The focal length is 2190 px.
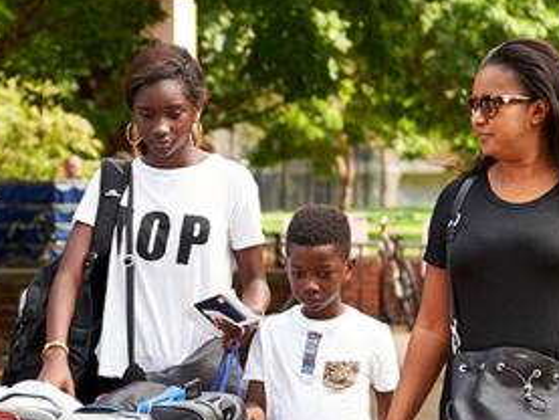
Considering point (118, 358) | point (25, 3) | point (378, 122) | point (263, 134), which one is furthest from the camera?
point (263, 134)

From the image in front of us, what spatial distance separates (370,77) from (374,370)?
16.7m

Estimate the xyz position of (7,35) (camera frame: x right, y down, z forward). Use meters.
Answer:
(-2.31, -1.48, 18.43)

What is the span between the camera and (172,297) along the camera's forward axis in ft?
18.4

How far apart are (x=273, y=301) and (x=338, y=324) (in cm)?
1552

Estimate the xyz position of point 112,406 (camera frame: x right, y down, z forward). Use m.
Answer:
(-0.36, 0.42, 4.67)

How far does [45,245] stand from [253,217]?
59.1ft

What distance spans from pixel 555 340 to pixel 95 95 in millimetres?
19056

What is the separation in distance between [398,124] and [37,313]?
26771 millimetres

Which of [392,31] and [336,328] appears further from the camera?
[392,31]

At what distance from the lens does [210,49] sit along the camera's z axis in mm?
27347

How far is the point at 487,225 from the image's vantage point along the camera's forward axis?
4.60 m

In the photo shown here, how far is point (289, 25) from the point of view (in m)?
17.8

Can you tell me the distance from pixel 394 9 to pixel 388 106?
37.5 feet

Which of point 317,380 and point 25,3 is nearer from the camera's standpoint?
point 317,380

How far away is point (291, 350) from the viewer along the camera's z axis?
5.80m

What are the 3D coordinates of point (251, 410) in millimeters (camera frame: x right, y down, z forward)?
(-74, 526, 5727)

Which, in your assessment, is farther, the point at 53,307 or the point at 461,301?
the point at 53,307

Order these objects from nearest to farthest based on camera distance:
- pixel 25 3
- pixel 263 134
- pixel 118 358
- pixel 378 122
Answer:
pixel 118 358
pixel 25 3
pixel 378 122
pixel 263 134

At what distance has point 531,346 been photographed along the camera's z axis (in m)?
4.57

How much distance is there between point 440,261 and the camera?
15.7 feet

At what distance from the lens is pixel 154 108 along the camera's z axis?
18.3 feet

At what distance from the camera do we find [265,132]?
3719 centimetres
